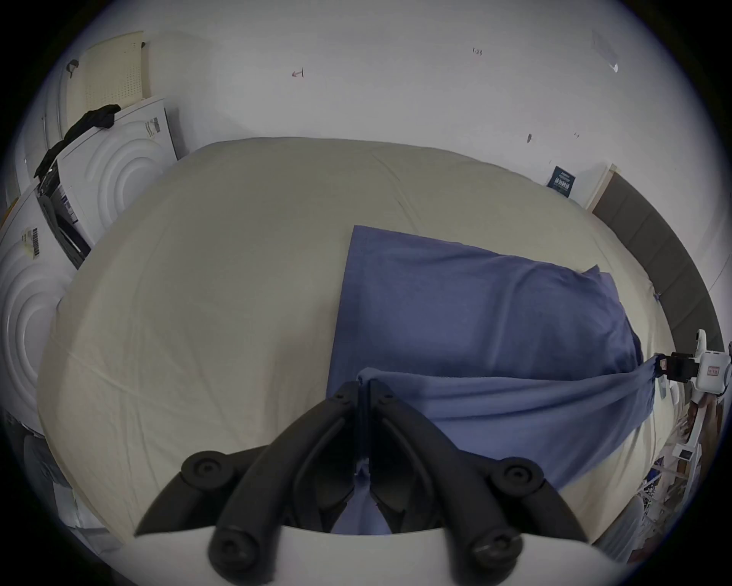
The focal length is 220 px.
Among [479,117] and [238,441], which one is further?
[479,117]

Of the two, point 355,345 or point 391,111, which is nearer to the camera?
point 355,345

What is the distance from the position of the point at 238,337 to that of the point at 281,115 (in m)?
0.896

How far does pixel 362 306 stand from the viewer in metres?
0.219

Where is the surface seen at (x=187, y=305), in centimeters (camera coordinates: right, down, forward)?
(-21.4, 1.4, 20.1)

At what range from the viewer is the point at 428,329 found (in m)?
0.208

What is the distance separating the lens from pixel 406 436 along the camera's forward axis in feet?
0.214

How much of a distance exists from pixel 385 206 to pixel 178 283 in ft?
1.096

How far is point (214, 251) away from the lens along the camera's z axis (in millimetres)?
252

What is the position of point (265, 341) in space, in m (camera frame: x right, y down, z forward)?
(-0.097, 0.046, 0.189)

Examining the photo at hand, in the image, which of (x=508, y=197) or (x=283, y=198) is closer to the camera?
(x=283, y=198)

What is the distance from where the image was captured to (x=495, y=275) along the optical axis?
0.826 ft

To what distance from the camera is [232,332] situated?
190 millimetres

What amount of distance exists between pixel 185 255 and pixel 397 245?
1.024 feet

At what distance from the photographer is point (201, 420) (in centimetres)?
13.7

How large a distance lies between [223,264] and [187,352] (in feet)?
0.401

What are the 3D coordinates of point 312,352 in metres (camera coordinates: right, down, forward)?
(-0.049, 0.053, 0.188)

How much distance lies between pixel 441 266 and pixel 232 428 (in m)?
0.279

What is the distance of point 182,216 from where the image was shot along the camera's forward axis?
0.302 metres

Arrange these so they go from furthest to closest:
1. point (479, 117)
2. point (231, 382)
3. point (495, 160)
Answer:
point (495, 160), point (479, 117), point (231, 382)

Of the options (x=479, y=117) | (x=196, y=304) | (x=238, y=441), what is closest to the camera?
(x=238, y=441)

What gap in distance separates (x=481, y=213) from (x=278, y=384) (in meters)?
0.438

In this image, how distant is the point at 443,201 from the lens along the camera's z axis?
0.379 m
